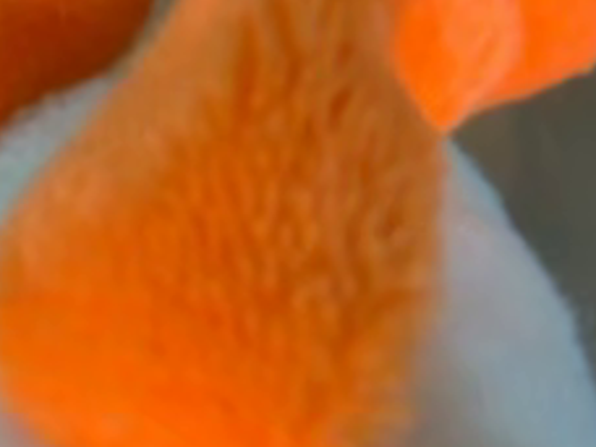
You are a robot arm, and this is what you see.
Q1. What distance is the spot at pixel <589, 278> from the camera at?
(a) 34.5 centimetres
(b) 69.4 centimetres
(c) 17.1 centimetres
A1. c

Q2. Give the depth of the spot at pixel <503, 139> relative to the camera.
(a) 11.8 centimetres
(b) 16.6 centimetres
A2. b

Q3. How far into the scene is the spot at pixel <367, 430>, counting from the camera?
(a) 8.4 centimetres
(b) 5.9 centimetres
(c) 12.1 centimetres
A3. b

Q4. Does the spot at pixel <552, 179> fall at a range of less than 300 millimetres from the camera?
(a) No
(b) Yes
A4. b

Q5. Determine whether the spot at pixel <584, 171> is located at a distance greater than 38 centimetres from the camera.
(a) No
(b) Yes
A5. a

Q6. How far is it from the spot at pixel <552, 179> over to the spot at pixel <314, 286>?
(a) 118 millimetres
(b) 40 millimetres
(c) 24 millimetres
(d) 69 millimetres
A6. a

